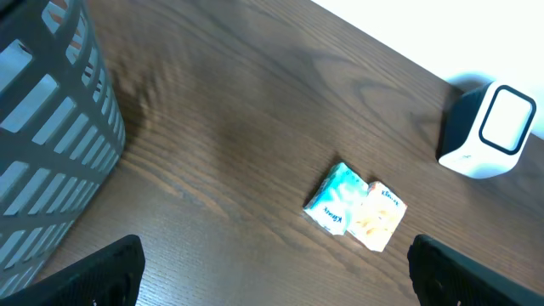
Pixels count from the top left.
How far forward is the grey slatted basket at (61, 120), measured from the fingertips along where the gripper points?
Approx. 0.103 m.

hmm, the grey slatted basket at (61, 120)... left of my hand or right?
That's left.

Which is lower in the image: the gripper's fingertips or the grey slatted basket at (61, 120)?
The gripper's fingertips are lower in the image.

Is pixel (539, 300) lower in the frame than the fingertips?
Yes.

